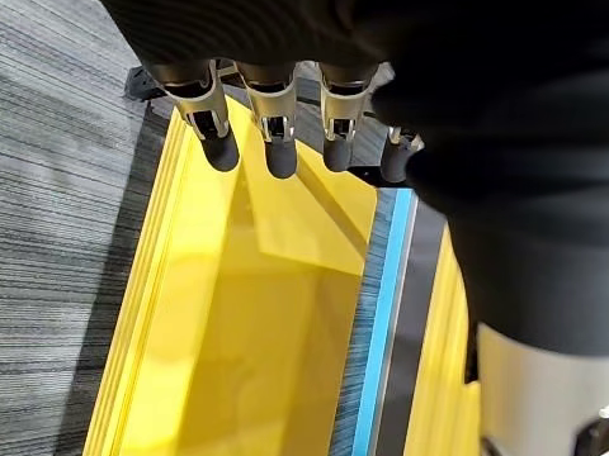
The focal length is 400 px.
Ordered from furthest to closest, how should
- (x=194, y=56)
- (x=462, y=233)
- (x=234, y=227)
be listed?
(x=234, y=227) > (x=194, y=56) > (x=462, y=233)

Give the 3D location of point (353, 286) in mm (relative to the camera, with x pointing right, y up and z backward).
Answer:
(90, -110, -727)

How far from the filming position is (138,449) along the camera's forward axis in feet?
1.257

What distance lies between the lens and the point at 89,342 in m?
0.536

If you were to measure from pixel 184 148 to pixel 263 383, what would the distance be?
1.051 ft

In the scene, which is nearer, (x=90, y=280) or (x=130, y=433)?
(x=130, y=433)

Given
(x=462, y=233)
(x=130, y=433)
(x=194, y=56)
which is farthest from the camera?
(x=130, y=433)

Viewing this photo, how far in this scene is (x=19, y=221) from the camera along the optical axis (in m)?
0.483

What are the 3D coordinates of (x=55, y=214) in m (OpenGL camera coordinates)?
(-0.319, 0.016, -0.511)

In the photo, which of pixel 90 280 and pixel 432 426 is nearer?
pixel 432 426

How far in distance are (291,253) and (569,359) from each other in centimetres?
52.8

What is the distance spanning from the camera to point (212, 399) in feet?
1.502

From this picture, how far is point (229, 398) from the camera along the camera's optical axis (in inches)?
18.82

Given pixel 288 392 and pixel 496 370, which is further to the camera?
pixel 288 392

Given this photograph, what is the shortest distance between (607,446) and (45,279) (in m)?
0.579

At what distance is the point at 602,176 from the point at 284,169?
15.3 cm

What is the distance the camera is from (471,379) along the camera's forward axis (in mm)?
85

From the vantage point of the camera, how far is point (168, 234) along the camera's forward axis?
1.357ft

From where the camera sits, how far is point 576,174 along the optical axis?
0.049 m

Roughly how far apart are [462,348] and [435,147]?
0.158m

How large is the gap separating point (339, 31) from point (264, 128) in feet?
0.334

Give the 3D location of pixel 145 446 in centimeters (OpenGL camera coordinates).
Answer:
(-16.1, -22.2, -38.8)

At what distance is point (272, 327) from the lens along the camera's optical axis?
547 mm
